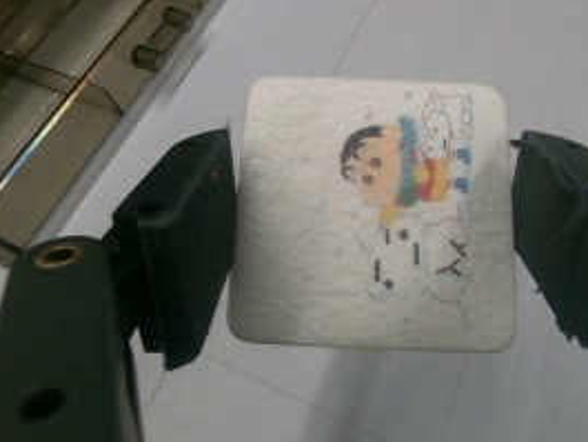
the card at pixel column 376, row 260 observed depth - 3.7 in
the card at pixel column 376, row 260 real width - 2.2 in
